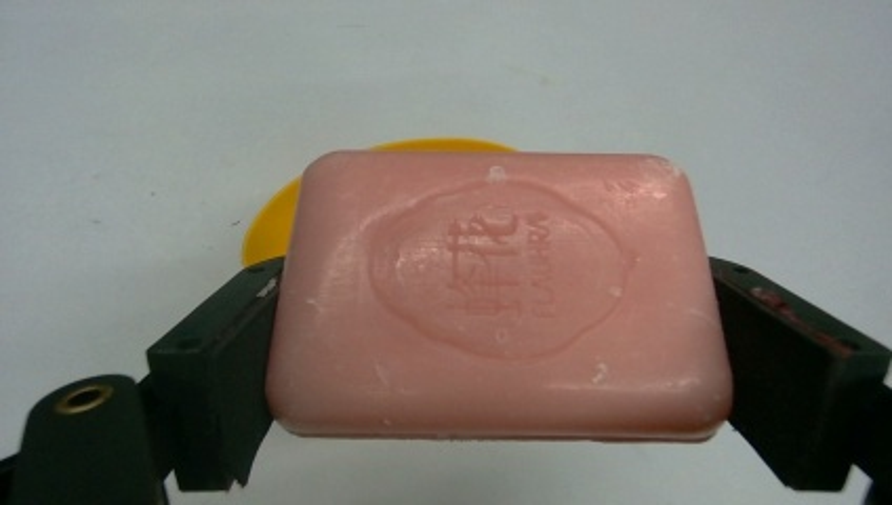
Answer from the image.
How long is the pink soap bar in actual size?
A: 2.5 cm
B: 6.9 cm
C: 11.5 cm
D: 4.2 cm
B
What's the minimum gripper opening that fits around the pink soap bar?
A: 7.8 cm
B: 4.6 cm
B
